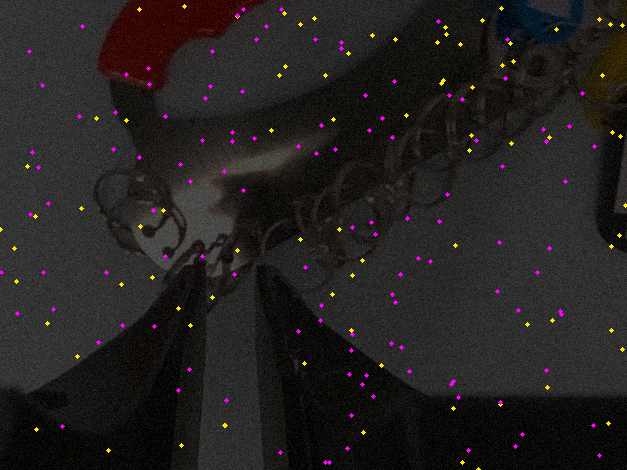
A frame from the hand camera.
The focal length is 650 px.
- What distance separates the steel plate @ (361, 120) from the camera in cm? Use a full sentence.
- The distance between the lens and the steel plate @ (361, 120) is 19.2 centimetres.
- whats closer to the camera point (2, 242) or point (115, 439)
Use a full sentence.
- From the camera's viewpoint, the closer of point (2, 242) and point (115, 439) is point (115, 439).
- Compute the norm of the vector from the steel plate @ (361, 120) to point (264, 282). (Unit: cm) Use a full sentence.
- From the steel plate @ (361, 120) to point (264, 282) it is 7.6 centimetres.
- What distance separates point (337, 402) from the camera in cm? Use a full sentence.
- The distance from the camera to point (337, 402) is 7.7 centimetres.
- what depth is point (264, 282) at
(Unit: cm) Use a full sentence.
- From the lens, point (264, 282) is about 13.4 centimetres away.
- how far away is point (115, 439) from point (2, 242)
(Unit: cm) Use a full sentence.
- The estimated distance from point (115, 439) to point (2, 242) is 16.2 centimetres.
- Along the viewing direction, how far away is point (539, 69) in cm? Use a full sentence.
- The distance between the lens and point (539, 69) is 19.2 centimetres.
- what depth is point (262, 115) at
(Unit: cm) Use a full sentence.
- Relative to the camera, point (262, 115) sits at a depth of 19.1 centimetres.
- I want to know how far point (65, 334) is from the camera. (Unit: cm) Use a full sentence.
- Seen from the camera, point (65, 334) lies at a depth of 19.6 centimetres.
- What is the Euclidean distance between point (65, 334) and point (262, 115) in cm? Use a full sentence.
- The actual distance between point (65, 334) and point (262, 115) is close to 9.1 centimetres.
